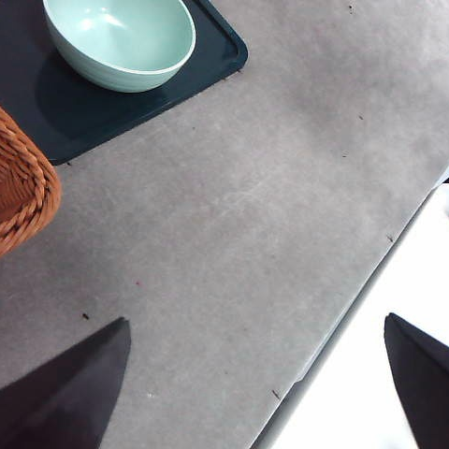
**is the wicker basket near (5, 182) left or right of the teal bowl near (127, 46) in this picture?**
Left

**To reach where the wicker basket near (5, 182) sits, must the teal bowl near (127, 46) move closer to the camera or farther from the camera?**
Closer

**In the camera image, is the teal bowl near (127, 46) up or down from the wicker basket near (5, 182)?**
Up

